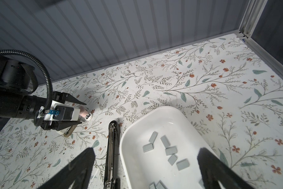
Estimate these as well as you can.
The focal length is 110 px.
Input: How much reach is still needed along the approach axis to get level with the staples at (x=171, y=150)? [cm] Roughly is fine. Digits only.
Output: 11
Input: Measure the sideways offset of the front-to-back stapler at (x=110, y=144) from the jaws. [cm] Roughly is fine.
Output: 9 left
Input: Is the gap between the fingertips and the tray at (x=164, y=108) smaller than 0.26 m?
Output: yes
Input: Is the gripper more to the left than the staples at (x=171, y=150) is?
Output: yes
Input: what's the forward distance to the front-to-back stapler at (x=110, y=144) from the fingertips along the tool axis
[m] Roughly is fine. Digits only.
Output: 0.14
